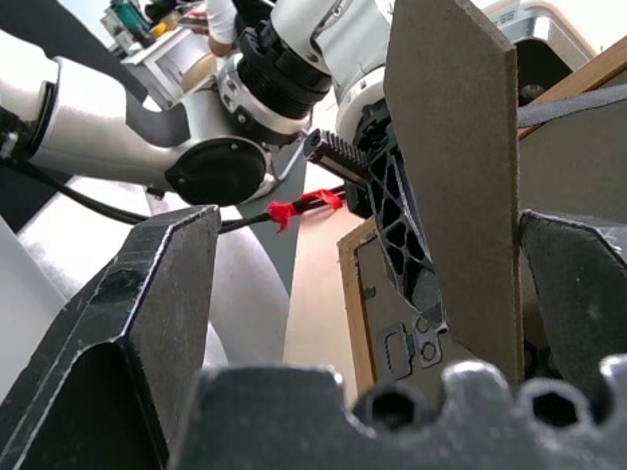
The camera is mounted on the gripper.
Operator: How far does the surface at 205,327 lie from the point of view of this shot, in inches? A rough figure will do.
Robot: 4 inches
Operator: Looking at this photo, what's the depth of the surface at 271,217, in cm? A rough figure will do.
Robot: 40 centimetres
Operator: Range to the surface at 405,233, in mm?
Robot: 179 millimetres
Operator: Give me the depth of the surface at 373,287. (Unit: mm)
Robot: 252 millimetres
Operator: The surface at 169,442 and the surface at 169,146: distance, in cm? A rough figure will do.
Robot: 28 centimetres
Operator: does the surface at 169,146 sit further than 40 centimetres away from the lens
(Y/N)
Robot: N
